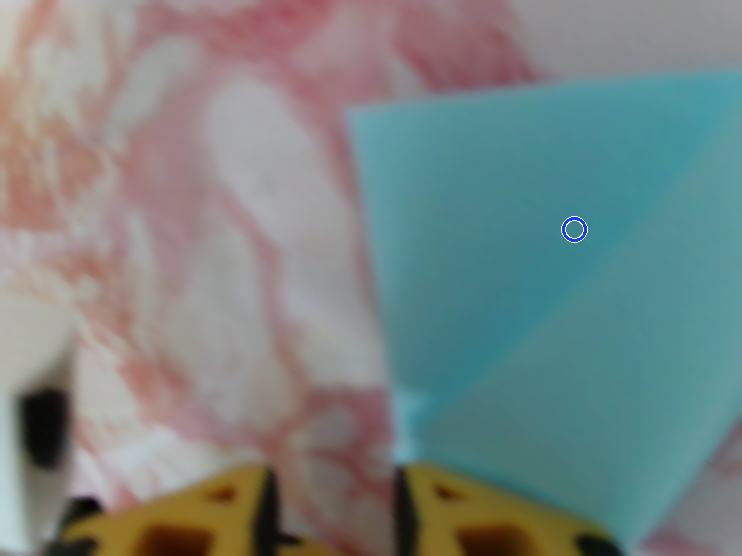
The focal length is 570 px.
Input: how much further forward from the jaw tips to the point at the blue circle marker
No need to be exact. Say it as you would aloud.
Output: ten millimetres
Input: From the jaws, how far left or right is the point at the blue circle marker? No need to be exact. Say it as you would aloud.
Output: right by thirty-two millimetres
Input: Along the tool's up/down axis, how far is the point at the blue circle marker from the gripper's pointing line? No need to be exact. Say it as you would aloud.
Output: up by forty-eight millimetres
